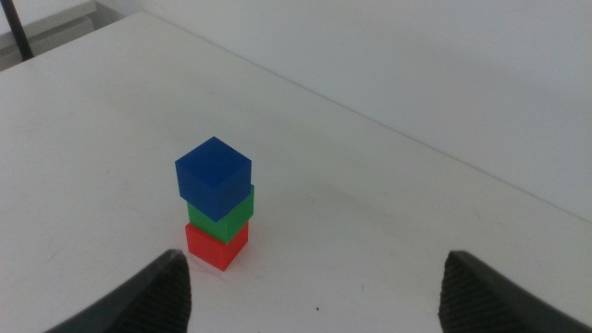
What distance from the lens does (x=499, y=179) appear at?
0.652 m

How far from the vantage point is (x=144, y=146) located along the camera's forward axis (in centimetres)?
61.5

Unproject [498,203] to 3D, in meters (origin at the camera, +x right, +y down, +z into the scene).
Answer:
(0.296, 0.055, 0.616)

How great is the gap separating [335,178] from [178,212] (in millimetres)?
227

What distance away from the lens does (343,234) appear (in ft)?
1.796

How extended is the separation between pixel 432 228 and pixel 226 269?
0.281 metres

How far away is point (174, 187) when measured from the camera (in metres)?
0.569

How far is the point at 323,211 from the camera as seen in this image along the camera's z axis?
0.570 metres

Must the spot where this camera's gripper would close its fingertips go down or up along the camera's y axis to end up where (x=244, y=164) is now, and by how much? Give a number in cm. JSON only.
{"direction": "up", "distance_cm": 3.3}

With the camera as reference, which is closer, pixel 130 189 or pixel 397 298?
pixel 397 298

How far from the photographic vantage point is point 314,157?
0.639 meters

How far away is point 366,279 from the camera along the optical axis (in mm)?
504

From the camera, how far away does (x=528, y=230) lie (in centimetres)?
58.5

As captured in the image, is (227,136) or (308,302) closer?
(308,302)

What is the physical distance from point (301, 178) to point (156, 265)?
507 mm

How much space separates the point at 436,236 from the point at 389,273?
9.5 centimetres

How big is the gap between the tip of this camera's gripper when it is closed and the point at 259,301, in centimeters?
37.7

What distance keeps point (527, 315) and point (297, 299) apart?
0.416m

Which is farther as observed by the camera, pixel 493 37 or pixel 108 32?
pixel 108 32

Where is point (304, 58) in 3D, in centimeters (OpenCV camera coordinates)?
(1.5, -18.6, 72.7)

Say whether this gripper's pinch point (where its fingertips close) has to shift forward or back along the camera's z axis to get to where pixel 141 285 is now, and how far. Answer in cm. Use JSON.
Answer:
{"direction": "back", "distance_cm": 2.8}

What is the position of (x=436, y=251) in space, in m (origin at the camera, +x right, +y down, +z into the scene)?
(0.182, 0.111, 0.546)

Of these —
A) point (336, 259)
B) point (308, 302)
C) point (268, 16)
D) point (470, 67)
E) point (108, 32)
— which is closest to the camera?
point (308, 302)

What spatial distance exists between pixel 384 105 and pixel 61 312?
53.1cm

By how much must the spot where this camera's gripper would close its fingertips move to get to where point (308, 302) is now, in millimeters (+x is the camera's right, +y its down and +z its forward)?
(7, 123, 357)

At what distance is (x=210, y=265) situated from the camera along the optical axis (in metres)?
0.496

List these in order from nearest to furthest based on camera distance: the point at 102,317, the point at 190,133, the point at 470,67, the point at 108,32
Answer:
1. the point at 102,317
2. the point at 470,67
3. the point at 190,133
4. the point at 108,32
